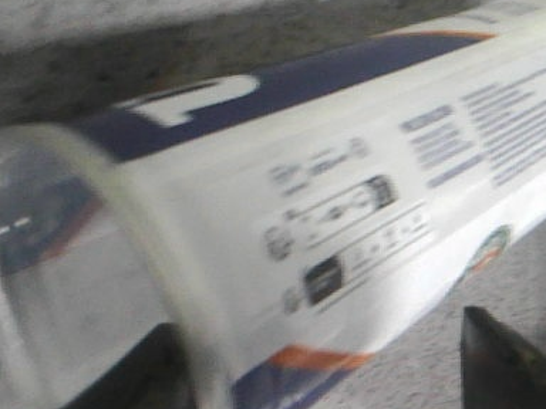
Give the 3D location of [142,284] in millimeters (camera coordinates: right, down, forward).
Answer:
(-34, 21, 186)

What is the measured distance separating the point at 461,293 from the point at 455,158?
0.168m

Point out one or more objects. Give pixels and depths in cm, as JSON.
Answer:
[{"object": "can", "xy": [344, 200], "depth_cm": 13.1}]

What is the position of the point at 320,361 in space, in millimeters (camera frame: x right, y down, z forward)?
(9, 29, 129)

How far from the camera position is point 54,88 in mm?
162

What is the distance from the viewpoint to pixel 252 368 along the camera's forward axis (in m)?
0.116

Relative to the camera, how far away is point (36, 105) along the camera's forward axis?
160mm

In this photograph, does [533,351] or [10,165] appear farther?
[10,165]

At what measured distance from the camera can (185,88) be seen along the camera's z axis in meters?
0.140

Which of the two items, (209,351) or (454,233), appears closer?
(209,351)

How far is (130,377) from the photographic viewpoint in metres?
0.097

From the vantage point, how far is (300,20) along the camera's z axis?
21.3cm

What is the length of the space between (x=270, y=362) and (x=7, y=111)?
8.2cm

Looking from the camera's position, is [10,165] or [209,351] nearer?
[209,351]

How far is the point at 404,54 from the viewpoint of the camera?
0.164 meters

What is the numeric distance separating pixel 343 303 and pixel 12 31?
0.297 ft

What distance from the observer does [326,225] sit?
0.128m

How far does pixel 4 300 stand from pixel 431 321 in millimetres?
185
